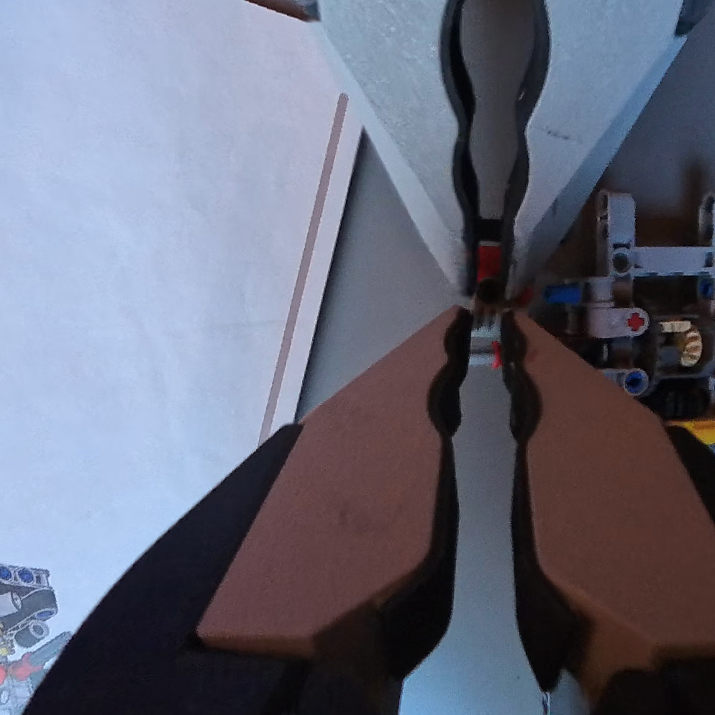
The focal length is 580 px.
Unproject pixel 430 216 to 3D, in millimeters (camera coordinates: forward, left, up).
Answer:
(120, -17, 29)

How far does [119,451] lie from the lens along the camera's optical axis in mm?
165

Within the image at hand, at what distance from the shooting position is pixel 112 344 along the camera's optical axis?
0.532 ft

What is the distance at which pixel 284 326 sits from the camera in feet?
0.533

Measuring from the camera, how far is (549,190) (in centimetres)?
10.6

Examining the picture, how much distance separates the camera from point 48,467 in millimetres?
165

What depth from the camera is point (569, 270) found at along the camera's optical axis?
16.3 cm

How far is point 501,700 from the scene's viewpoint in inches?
6.97

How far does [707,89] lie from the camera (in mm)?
158

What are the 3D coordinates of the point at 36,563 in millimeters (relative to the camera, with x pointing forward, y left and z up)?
(167, 76, -52)

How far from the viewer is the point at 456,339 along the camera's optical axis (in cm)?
11.9
